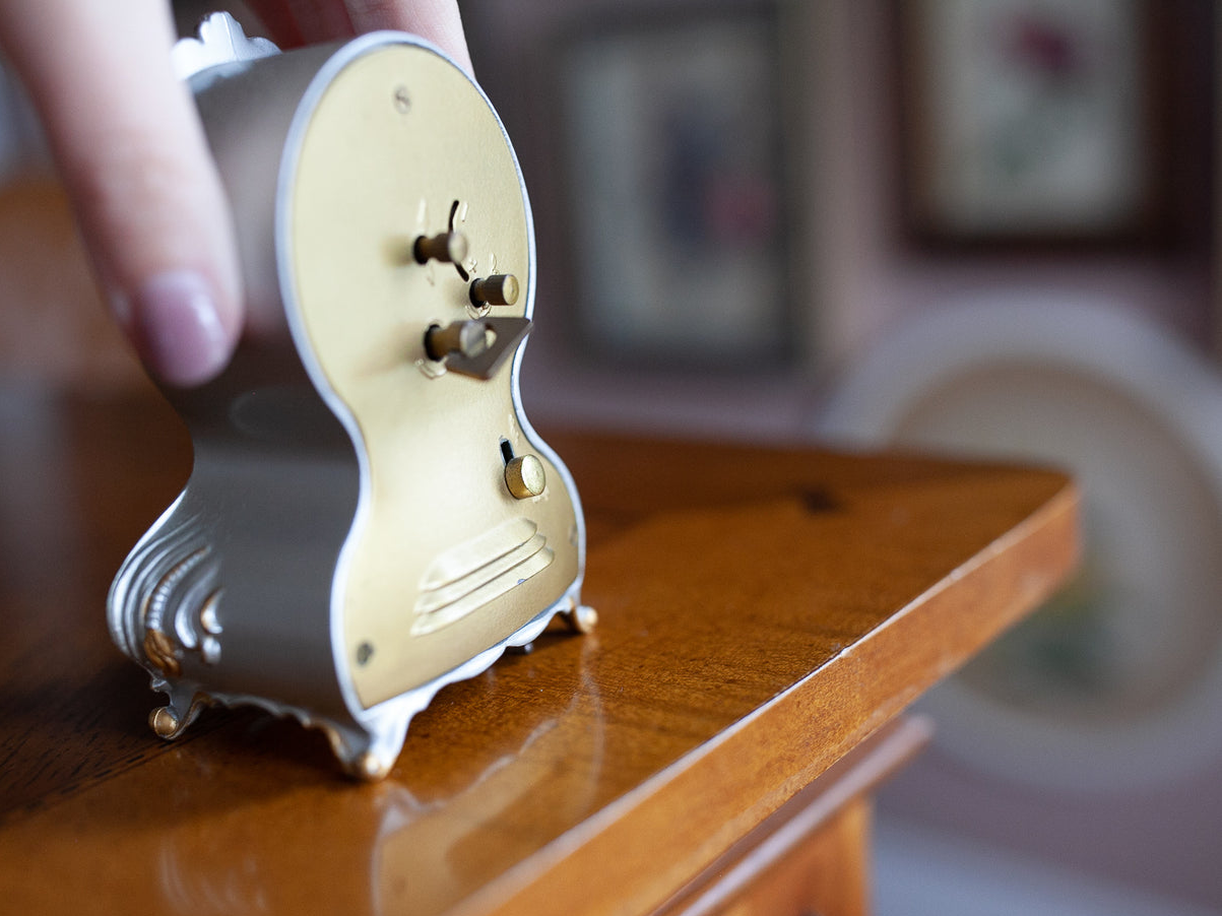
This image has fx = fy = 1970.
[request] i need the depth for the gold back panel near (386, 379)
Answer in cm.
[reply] 19.9 centimeters
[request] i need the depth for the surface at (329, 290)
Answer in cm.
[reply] 19.1 centimeters
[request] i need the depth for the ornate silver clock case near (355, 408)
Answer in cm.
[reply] 19.6 centimeters
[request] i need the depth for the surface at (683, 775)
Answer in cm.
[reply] 18.8 centimeters
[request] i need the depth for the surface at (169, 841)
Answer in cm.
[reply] 18.5 centimeters
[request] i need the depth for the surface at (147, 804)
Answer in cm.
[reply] 19.3 centimeters
